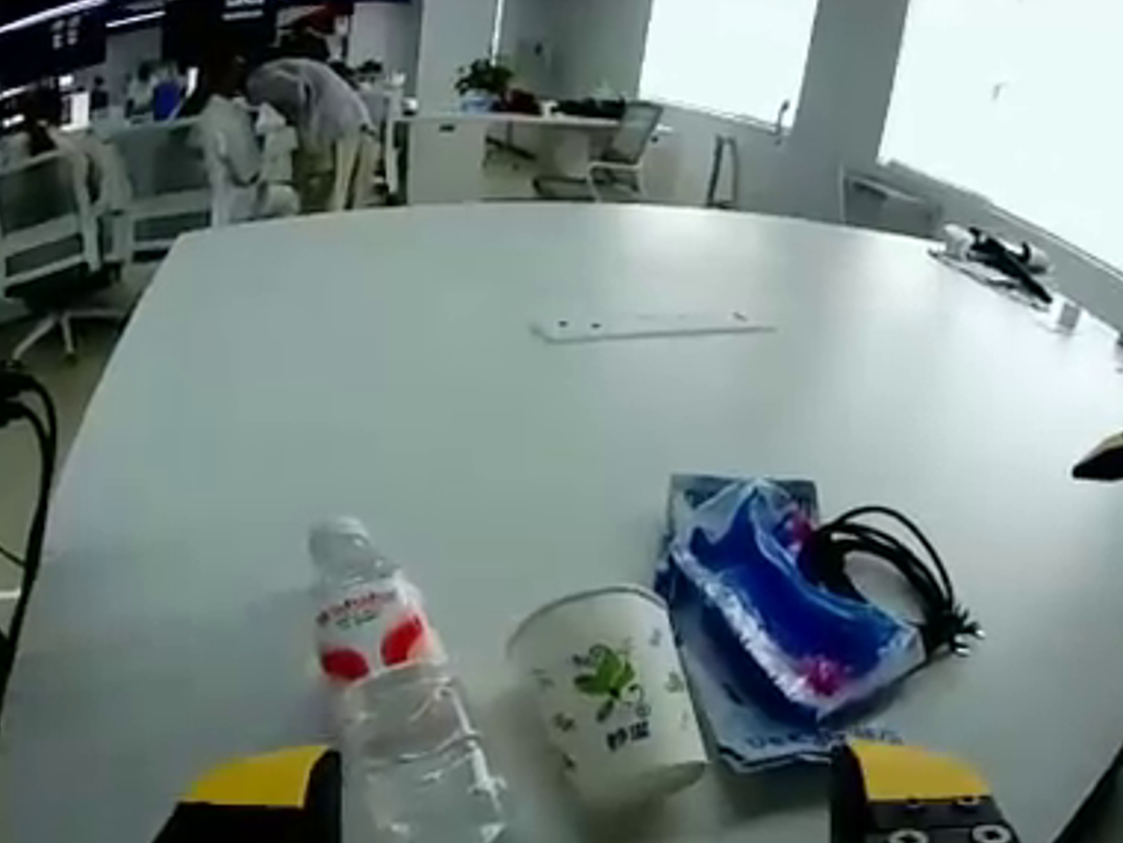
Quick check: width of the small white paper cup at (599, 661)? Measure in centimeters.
5.9

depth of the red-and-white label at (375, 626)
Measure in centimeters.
23.1

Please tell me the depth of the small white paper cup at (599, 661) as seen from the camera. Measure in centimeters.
23.3

